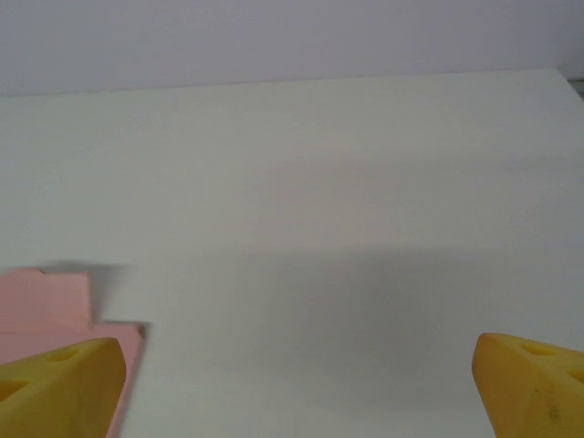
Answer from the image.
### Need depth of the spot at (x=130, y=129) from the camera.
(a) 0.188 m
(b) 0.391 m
b

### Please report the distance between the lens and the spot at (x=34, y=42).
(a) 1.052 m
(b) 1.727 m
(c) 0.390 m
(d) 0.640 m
c

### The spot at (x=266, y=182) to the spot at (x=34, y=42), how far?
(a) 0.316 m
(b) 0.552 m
a

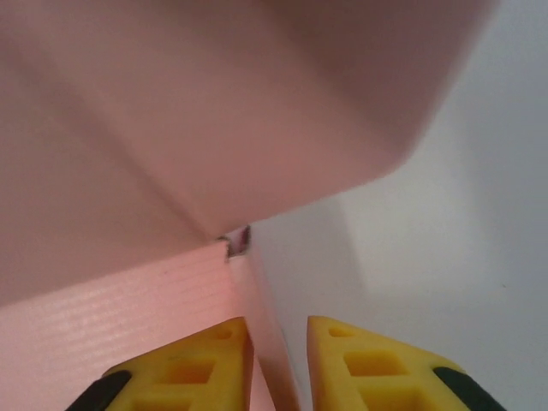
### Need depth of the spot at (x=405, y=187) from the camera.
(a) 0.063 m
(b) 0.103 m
b

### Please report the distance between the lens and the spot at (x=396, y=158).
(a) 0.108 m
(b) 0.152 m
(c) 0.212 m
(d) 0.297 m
a

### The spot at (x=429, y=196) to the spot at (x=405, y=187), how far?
0.008 m.

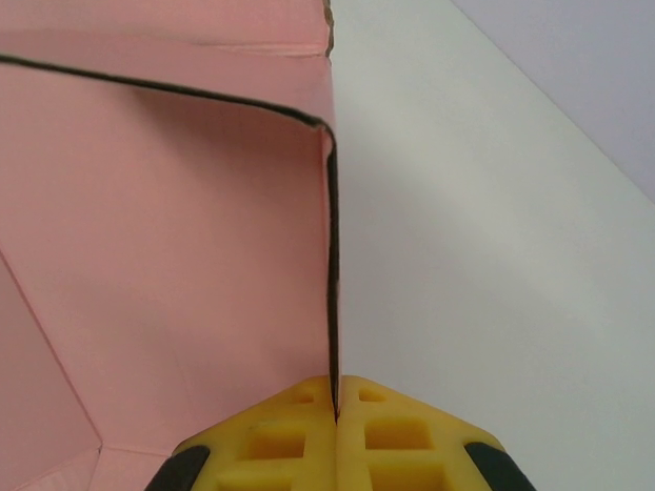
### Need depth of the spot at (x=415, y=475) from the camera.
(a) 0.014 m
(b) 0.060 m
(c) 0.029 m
b

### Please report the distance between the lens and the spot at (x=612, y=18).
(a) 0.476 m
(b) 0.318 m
b

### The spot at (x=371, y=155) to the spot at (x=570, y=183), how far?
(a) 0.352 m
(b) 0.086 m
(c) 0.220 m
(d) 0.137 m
c

